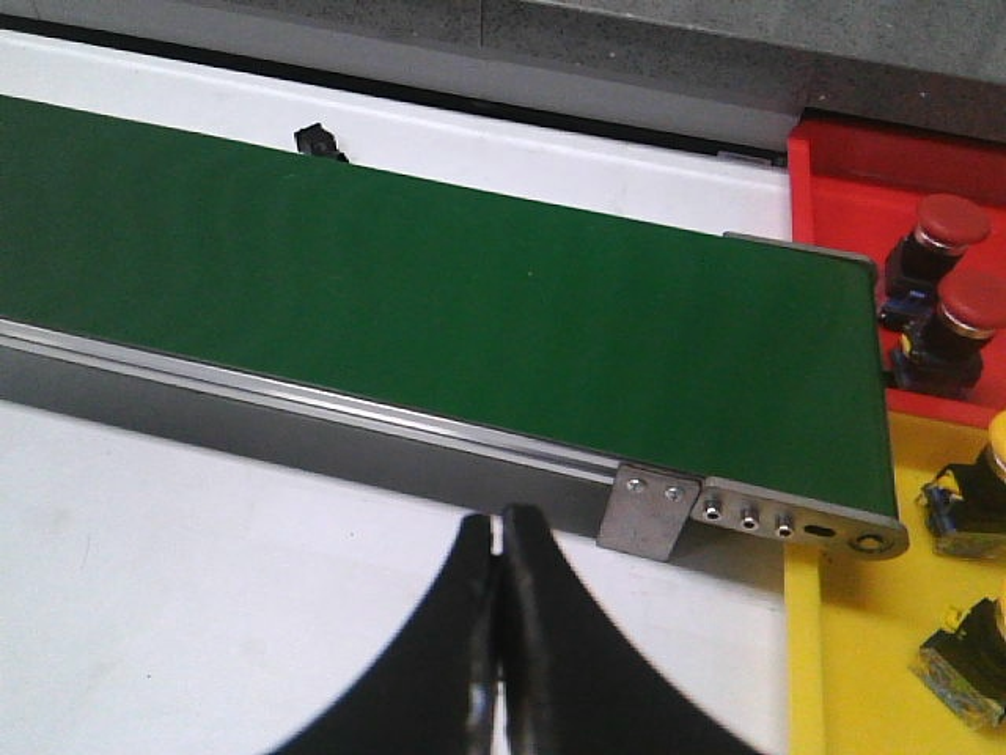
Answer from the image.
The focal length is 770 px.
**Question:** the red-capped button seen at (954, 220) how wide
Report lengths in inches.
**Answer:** 1.4 in.

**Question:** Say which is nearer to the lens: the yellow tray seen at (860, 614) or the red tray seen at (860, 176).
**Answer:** The yellow tray.

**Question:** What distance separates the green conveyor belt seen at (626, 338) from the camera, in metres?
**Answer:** 0.351 m.

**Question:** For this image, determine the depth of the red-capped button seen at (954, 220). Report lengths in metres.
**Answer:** 0.407 m.

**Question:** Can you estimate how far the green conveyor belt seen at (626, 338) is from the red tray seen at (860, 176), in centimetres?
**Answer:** 29.3 cm.

